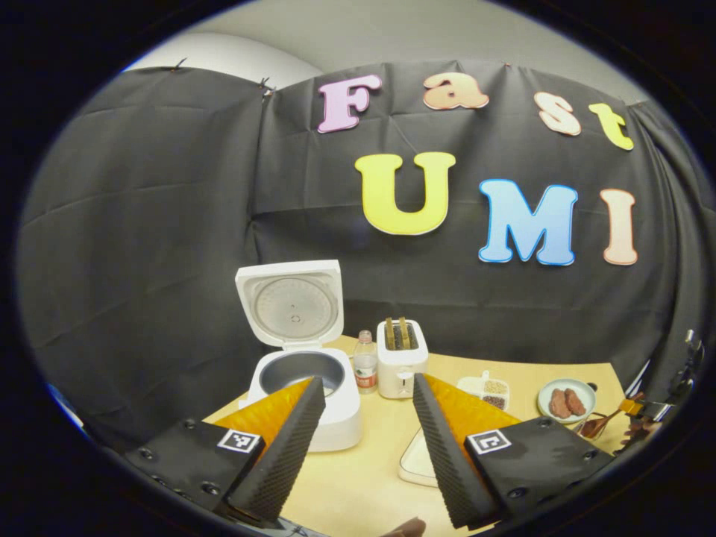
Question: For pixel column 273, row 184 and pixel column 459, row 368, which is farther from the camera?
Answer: Pixel column 273, row 184

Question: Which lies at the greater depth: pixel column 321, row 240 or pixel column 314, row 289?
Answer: Pixel column 321, row 240

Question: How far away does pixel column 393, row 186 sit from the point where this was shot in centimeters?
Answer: 78.0 cm

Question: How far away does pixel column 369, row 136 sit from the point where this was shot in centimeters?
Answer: 78.3 cm

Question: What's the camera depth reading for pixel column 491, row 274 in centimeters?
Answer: 71.4 cm

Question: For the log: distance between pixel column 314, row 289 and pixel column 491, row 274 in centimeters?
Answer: 57.5 cm

